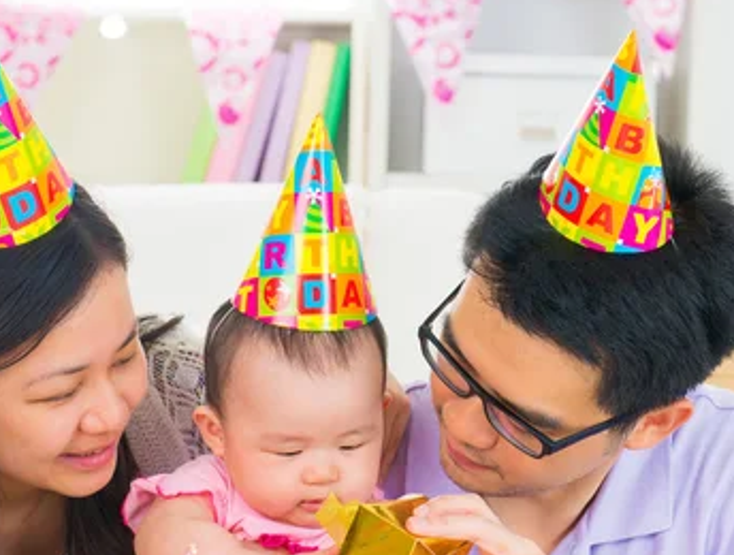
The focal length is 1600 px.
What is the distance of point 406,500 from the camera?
116 centimetres

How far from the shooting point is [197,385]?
1.81 meters

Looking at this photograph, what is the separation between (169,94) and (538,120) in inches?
31.0

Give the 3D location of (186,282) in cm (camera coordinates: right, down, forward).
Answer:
(-27, 1, 236)

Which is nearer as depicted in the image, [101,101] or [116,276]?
[116,276]

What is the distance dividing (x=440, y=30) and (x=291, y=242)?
179cm

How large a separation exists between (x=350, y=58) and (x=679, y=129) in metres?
0.71

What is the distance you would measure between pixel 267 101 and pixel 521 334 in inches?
77.7

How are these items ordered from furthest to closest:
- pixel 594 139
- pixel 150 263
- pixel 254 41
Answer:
pixel 254 41 > pixel 150 263 > pixel 594 139

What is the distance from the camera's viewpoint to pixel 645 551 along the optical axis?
1.44 meters

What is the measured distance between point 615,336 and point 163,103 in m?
2.23

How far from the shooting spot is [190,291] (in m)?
2.36

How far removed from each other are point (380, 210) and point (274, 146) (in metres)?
0.81

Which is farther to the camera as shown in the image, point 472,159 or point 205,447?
point 472,159

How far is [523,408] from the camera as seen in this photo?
1.33 meters

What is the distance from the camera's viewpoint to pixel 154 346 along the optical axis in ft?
6.13

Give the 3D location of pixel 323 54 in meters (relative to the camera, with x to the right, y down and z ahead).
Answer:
(-0.09, -0.45, 3.28)

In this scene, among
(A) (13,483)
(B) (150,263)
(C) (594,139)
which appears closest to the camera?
(C) (594,139)

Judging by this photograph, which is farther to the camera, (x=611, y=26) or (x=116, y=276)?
(x=611, y=26)

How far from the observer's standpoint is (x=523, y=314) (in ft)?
4.34

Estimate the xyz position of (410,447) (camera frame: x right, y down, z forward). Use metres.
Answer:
(0.04, 0.17, 1.63)

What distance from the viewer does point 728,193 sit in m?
1.40

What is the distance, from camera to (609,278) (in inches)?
51.8
